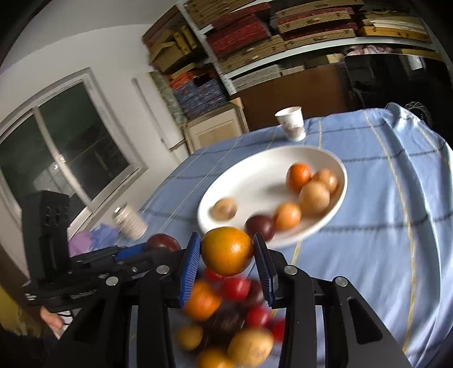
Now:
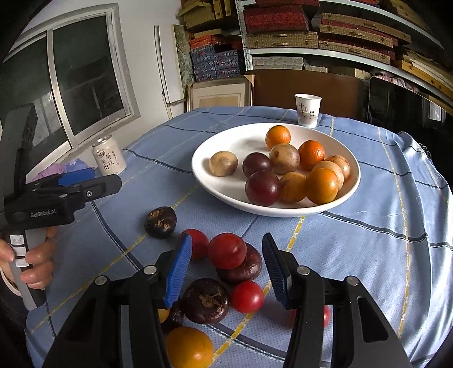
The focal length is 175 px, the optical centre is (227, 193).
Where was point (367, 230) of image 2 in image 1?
[365, 232]
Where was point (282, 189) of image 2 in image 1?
[277, 222]
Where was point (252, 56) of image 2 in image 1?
[231, 79]
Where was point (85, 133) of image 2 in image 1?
[100, 196]
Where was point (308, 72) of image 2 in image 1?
[287, 77]
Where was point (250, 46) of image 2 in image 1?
[226, 71]
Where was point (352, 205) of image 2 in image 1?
[346, 213]
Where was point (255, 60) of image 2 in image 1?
[235, 82]
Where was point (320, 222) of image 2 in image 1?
[317, 241]
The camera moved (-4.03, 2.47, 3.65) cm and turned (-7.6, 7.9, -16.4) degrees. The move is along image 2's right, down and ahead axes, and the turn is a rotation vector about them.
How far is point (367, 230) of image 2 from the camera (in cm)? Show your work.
In image 1: (365, 232)
Lens distortion: too large to triangulate
Depth by eye ≈ 15.8 cm
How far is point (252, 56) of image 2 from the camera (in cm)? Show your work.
In image 1: (231, 79)
Lens distortion: too large to triangulate
Depth by eye ≈ 105.9 cm
